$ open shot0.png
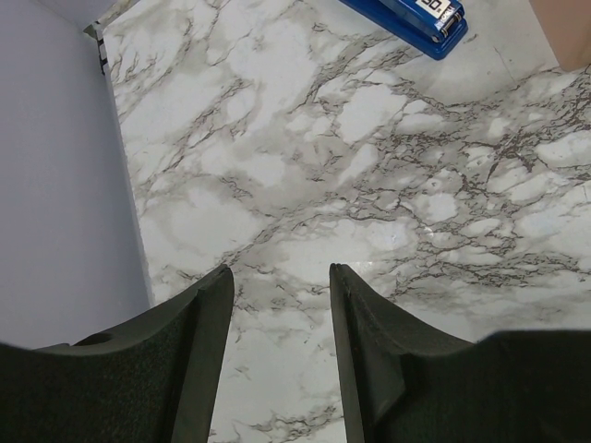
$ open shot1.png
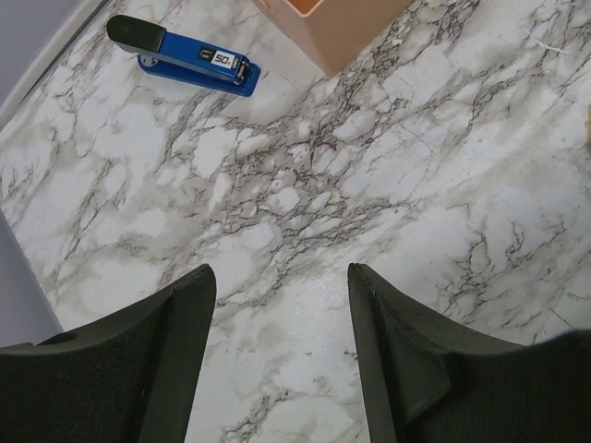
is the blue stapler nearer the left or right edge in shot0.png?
Right.
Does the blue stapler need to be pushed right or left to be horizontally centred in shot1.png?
Right.
